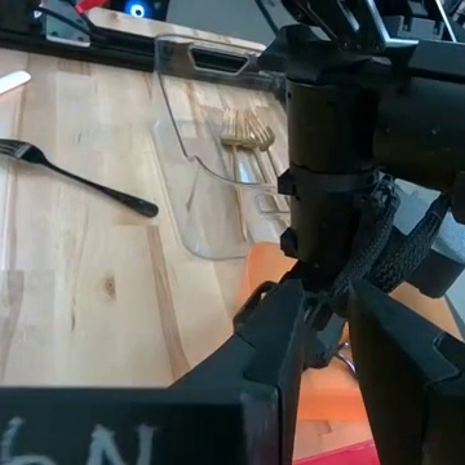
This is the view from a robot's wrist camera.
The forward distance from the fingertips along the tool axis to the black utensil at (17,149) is 302 millimetres.
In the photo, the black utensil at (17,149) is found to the left of the gripper.
